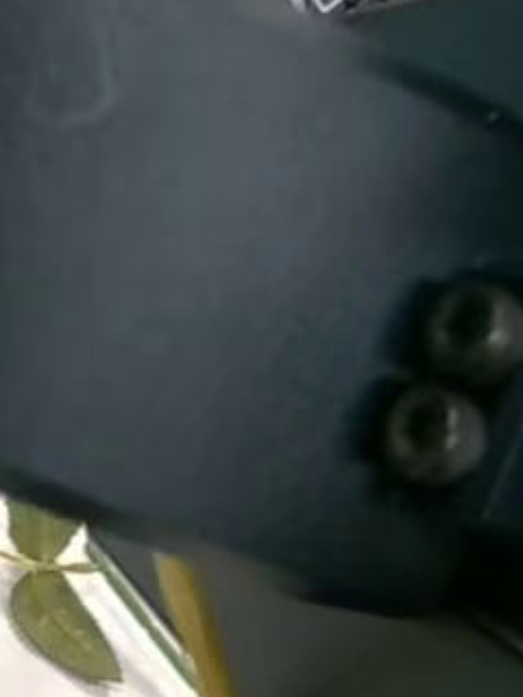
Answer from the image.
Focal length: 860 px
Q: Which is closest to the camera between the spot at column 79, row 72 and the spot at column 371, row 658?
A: The spot at column 79, row 72
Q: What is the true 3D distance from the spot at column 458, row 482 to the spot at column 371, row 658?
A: 2.2 cm
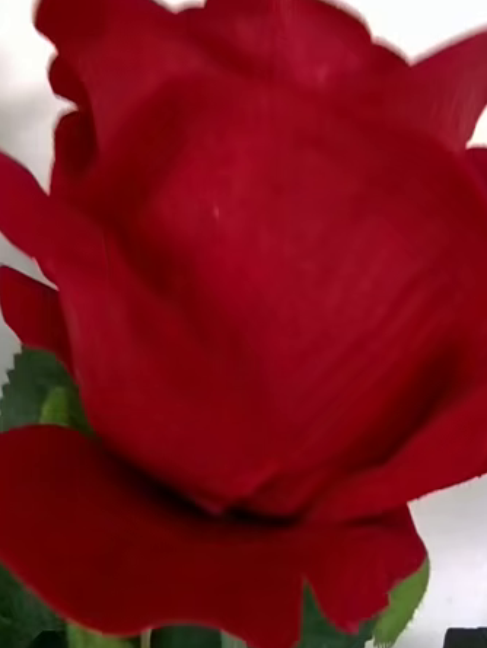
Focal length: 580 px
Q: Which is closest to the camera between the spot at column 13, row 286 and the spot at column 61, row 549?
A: The spot at column 61, row 549
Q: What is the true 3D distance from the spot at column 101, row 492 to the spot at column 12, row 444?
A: 1.4 cm
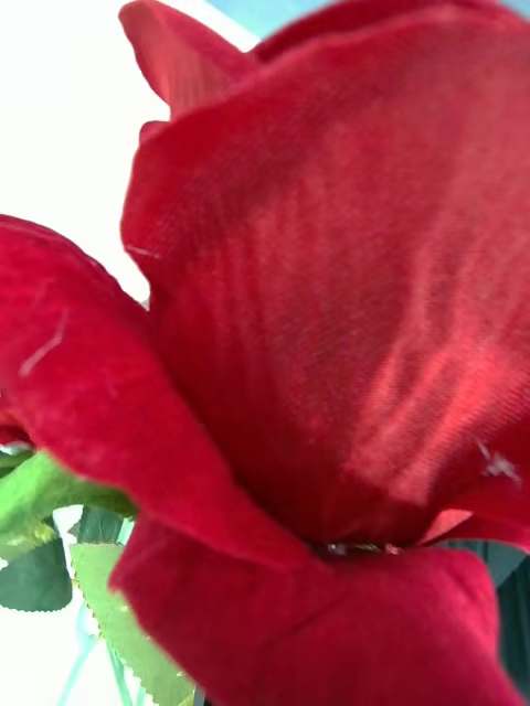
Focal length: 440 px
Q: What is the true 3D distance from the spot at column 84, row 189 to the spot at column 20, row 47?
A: 8.1 cm
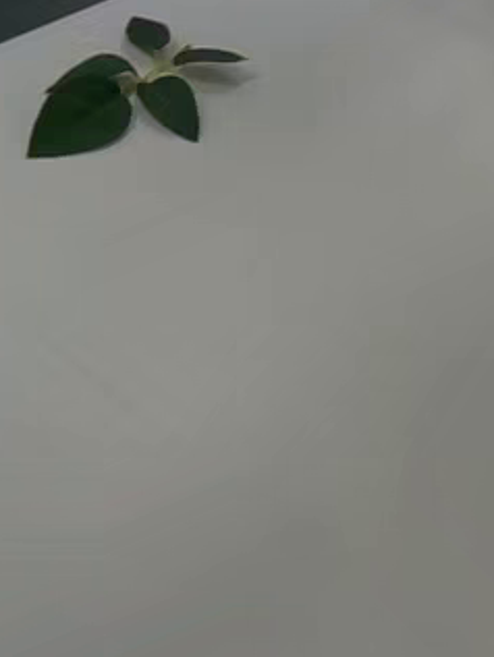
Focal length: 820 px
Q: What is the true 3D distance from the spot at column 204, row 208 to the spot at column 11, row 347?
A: 14.0 cm
